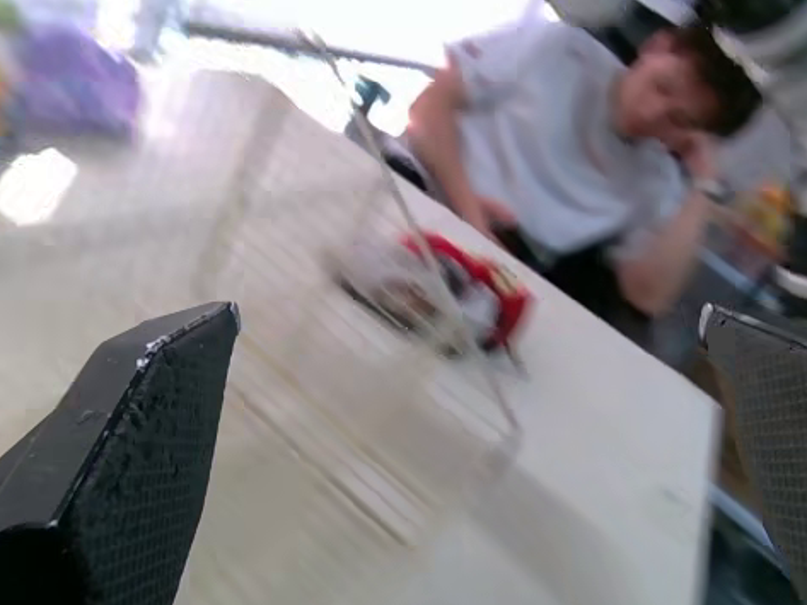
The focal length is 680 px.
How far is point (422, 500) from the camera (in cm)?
43.4
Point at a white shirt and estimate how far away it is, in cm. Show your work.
Pixel: (541, 149)
Opposite edges: (473, 188), (610, 112)
Apparent size = √((610 − 473)² + (188 − 112)²) = 157 px
Physical size ≈ 24.8 cm
Distance from the camera = focal length × physical size / apparent size = 680 × 24.8 / 157 = 107.4 cm
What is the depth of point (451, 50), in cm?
105.9
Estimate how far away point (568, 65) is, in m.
1.047
